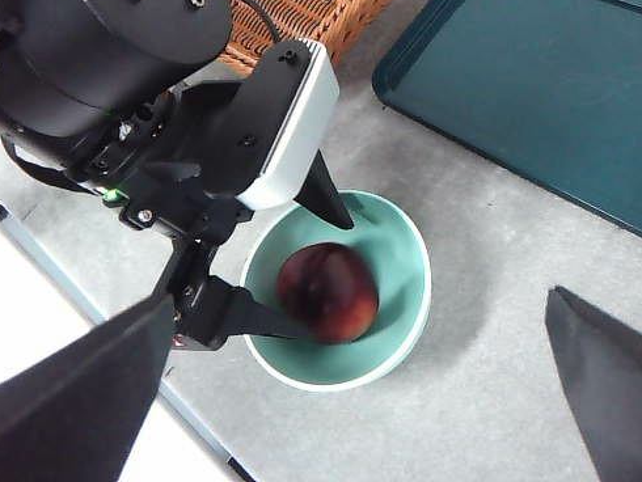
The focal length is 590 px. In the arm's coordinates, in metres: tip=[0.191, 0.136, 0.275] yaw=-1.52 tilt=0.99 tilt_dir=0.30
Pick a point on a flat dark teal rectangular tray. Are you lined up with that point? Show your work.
Flat dark teal rectangular tray: at (586, 89)
Spot straight below the gripper: (514, 459)
Error right in the picture ≈ 0.081 m
Error up in the picture ≈ 0.226 m
Picture right, in the arm's axes = (cos(yaw), sin(yaw)) = (cos(-1.52), sin(-1.52)) = (0.051, -0.999)
Picture up, in the arm's axes = (-sin(yaw), cos(yaw)) = (0.999, 0.051)
Move = error right × picture right + error up × picture up = 0.081 × (0.051, -0.999) + 0.226 × (0.999, 0.051) = (0.230, -0.069) m
New position = tip + move = (0.191, 0.136) + (0.230, -0.069) = (0.421, 0.067) m
Length of the move = √(0.230² + (-0.069)²) = 0.240 m
Lined up (within 0.02 m)? 0.240 ≥ 0.02, so no
